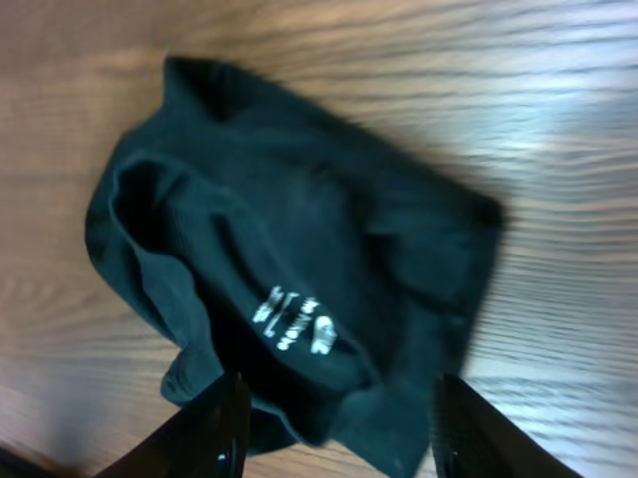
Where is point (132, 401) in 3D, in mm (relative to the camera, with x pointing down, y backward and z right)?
(126, -339, -144)

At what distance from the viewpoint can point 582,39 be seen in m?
0.148

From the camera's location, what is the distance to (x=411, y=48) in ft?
0.589

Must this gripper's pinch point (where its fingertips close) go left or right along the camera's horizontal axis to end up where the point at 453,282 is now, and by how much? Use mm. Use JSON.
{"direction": "right", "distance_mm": 53}

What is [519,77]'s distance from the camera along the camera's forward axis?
0.161 m

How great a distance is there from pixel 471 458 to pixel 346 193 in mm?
121

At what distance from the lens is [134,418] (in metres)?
0.341

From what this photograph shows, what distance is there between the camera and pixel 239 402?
92mm

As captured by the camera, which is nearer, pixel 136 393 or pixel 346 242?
pixel 346 242

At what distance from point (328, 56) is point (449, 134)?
68mm

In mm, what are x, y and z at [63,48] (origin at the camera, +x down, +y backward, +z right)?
(-128, -294, -171)

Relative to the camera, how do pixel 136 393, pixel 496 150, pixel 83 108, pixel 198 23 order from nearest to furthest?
pixel 496 150 → pixel 198 23 → pixel 83 108 → pixel 136 393

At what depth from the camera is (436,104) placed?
0.179m

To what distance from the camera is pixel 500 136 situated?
0.169m

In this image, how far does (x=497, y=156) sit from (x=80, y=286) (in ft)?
1.040

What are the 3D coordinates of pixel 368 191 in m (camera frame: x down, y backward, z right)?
(-0.020, -0.178, 0.021)

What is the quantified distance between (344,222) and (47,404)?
0.389 meters

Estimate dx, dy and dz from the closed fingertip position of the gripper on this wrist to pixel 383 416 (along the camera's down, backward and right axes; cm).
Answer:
(4.7, -10.3, 2.6)

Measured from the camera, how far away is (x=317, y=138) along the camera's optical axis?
7.47 inches

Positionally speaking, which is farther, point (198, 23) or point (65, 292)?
point (65, 292)

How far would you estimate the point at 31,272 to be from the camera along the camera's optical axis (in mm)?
375

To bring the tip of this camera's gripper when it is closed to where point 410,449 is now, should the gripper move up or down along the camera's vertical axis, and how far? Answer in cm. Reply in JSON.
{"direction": "down", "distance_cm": 6.5}

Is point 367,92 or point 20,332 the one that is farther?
point 20,332

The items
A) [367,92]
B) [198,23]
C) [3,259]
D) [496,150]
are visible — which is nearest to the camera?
[496,150]

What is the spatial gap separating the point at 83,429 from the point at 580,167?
0.428 meters

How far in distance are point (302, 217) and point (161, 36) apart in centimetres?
15.4

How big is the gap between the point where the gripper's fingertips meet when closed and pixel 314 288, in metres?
0.083
